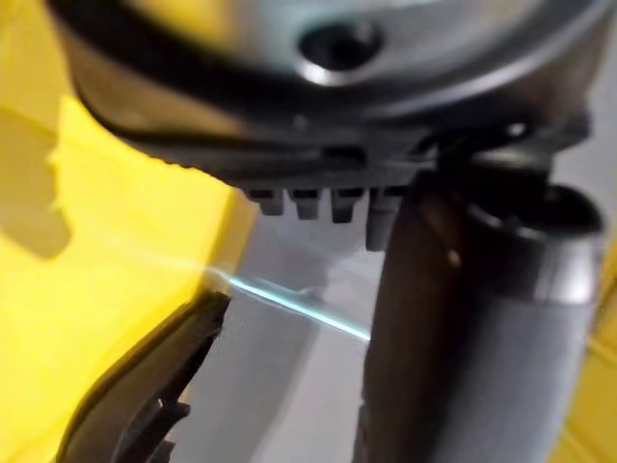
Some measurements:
How much distance separates the camera from pixel <95, 119> in meters?
=> 0.055 m
So how far away from us is pixel <377, 106> in this picture in meters?
=> 0.046 m
Does pixel <78, 93> sit beyond the 0.028 m mark from the camera?
=> yes
please estimate depth for pixel <560, 418>
Give it in meters.
=> 0.054 m
